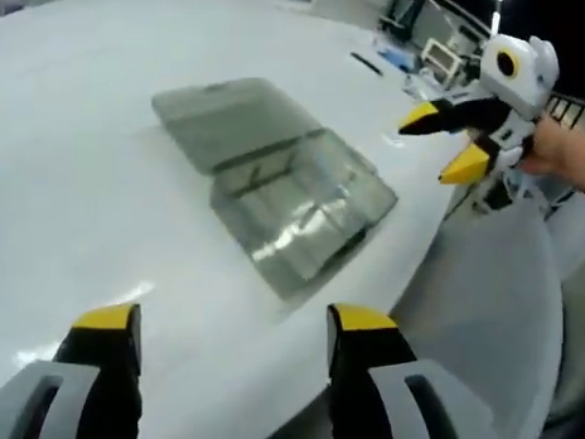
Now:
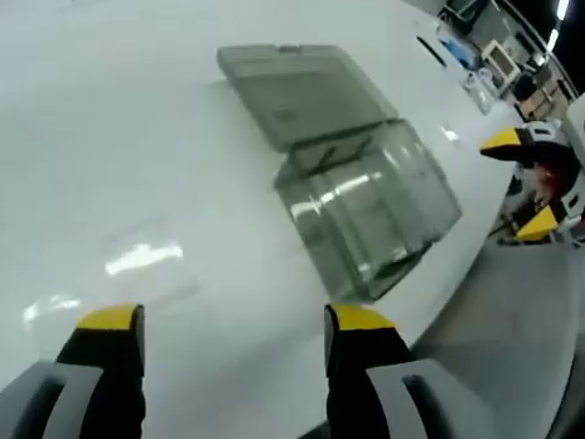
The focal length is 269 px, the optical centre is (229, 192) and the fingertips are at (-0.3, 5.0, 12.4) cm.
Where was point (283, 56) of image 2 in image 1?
[210, 94]
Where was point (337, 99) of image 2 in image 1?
[260, 122]
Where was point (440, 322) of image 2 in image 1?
[401, 303]
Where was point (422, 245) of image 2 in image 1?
[358, 234]
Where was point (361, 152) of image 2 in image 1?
[290, 165]
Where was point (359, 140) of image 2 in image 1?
[286, 155]
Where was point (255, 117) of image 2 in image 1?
[185, 152]
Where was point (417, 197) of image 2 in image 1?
[351, 194]
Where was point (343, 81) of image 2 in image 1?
[267, 106]
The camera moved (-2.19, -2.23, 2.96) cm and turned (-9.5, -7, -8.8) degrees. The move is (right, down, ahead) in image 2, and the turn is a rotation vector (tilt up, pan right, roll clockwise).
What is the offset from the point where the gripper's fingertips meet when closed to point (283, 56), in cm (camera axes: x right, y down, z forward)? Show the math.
Same point in image 1: (210, 94)
Lens distortion: too large to triangulate
Estimated depth ≈ 24.8 cm
Right of the camera ≈ 5.5 cm
Down from the camera ≈ -14.1 cm
Offset = (right, down, depth) - fingertips = (5.5, -14.1, 24.8) - (-0.3, 5.0, 12.4) = (5.8, -19.1, 12.4) cm
Between the fingers? no
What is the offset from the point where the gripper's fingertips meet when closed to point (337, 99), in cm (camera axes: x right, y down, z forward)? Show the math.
Same point in image 1: (260, 122)
Lens distortion: too large to triangulate
Estimated depth ≈ 24.4 cm
Right of the camera ≈ 10.9 cm
Down from the camera ≈ -9.5 cm
Offset = (right, down, depth) - fingertips = (10.9, -9.5, 24.4) - (-0.3, 5.0, 12.4) = (11.2, -14.5, 12.0) cm
Between the fingers? no
